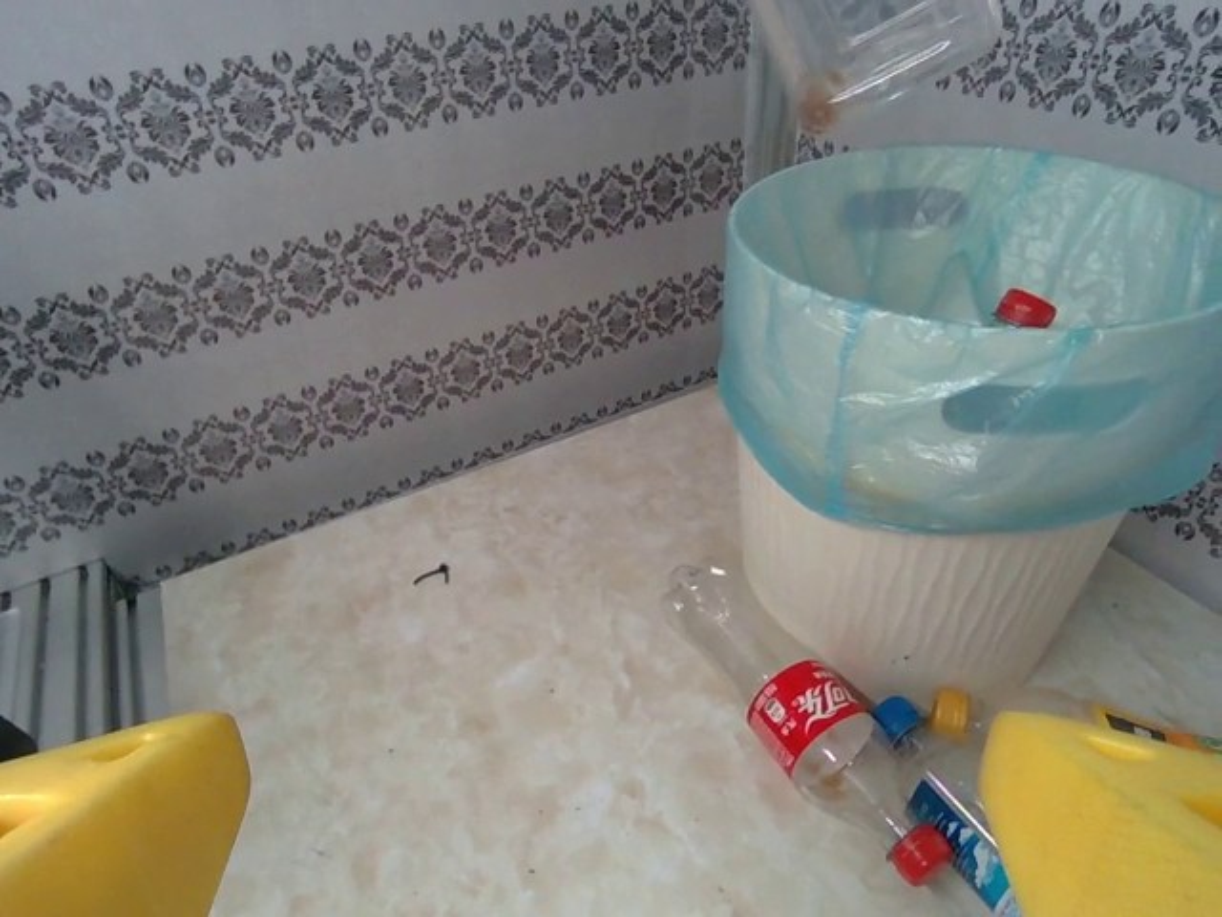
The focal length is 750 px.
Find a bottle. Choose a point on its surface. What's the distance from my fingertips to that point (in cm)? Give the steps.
Where the fingertips would meet: pixel (616, 750), depth ≈ 9.3 cm
Bottle: pixel (804, 715), depth ≈ 43.9 cm
Forward = object depth - fingertip depth = 43.9 - 9.3 = 34.6 cm
Right of the fingertips ≈ 11.3 cm
Down from the fingertips ≈ 11.0 cm
Straight-line distance = √(forward² + right² + down²) = √(34.6² + 11.3² + 11.0²) = 38.0 cm
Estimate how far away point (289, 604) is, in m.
0.615
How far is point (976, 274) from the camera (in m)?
0.517
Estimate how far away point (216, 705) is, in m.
0.539
